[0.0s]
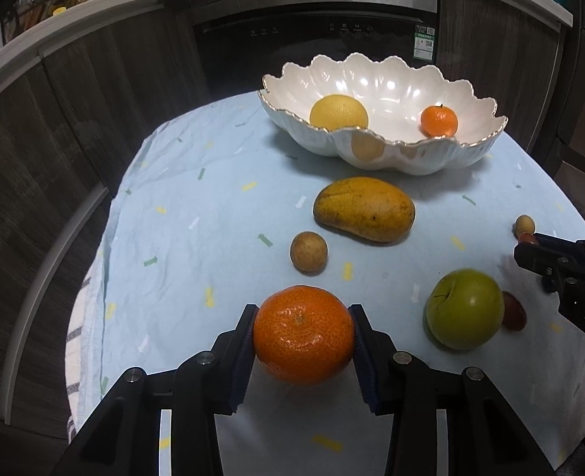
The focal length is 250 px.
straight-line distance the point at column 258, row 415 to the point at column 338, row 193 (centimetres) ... 16
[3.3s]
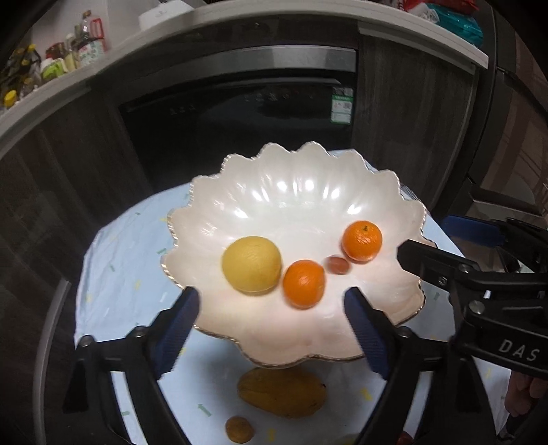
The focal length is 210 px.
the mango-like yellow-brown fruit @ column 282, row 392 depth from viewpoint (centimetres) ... 13
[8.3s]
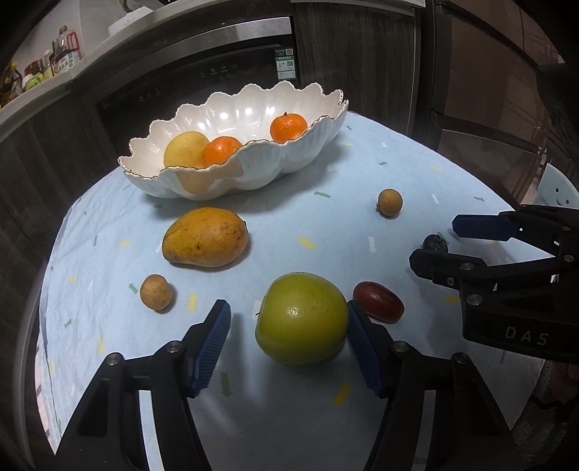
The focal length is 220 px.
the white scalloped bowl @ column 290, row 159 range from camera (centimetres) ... 18
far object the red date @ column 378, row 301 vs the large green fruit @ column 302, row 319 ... red date
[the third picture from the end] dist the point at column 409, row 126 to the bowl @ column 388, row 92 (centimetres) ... 9
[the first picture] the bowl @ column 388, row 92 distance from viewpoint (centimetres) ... 32
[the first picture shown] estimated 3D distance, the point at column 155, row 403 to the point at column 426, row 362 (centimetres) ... 14
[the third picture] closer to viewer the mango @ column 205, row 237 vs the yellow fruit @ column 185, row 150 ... mango
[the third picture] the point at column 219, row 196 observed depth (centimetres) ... 20
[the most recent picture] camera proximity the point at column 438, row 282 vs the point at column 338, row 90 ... point at column 438, row 282
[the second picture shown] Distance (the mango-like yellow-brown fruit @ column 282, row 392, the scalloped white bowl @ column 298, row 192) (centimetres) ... 25
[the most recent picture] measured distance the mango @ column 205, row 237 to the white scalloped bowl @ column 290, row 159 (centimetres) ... 9
